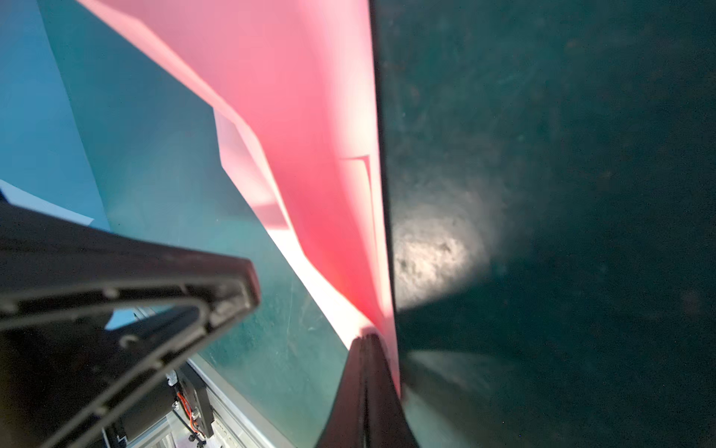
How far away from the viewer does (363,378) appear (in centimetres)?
7.3

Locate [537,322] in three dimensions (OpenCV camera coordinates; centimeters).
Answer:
(4.2, 2.6, 6.0)

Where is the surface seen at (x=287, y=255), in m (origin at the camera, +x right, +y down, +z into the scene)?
(-0.035, 0.021, 0.119)

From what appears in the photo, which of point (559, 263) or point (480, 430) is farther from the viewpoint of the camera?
point (480, 430)

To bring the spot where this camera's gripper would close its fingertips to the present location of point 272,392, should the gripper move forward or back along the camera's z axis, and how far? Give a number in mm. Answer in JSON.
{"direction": "forward", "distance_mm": 76}

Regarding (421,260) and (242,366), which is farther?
(242,366)

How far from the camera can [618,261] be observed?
49 millimetres

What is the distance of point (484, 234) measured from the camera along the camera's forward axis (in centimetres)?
6.3

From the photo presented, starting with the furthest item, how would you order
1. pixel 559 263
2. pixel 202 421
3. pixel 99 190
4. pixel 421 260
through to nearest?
pixel 99 190 → pixel 202 421 → pixel 421 260 → pixel 559 263

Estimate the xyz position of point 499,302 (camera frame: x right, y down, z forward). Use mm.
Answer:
(36, 23, 65)

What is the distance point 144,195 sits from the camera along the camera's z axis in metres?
0.267

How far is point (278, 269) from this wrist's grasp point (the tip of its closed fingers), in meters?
0.058

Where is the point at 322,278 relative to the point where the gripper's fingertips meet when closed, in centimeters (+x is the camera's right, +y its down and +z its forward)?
(-1.5, -2.3, 1.1)

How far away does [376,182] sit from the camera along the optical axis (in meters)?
0.078

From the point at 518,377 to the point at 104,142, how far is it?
1.625 feet

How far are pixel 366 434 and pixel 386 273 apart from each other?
3.9 centimetres

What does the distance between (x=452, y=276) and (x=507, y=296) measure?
0.046ft

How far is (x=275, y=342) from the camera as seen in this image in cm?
15.0

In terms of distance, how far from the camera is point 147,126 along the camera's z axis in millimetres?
209

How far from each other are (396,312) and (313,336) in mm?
57

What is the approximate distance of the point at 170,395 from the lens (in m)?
0.326

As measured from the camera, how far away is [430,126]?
0.066 m

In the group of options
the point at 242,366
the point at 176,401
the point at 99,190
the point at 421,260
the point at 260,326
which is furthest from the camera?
the point at 99,190

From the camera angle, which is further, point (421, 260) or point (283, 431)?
point (283, 431)

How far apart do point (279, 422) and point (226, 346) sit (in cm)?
7.2

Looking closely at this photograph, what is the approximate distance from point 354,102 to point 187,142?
0.473 ft

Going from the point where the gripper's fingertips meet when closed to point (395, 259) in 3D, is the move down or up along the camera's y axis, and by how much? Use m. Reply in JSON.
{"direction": "up", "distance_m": 0.035}
